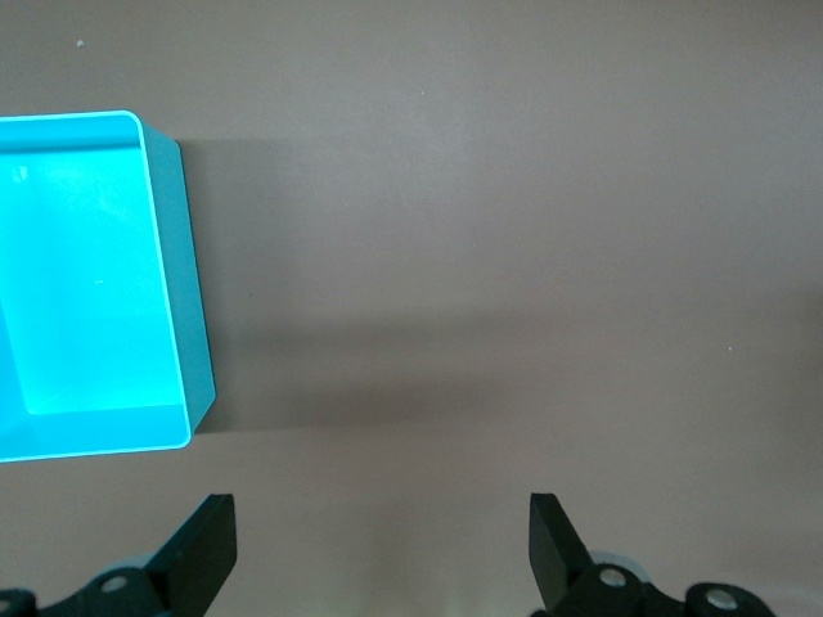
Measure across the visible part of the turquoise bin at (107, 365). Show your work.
Actual span ~ 32.3 cm
Opposite edges: (89, 114), (109, 452)
Apparent span = sqrt((109 - 89)**2 + (452 - 114)**2) = 339 px
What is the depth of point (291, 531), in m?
0.63
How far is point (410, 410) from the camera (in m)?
0.60
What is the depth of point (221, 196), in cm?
54.4
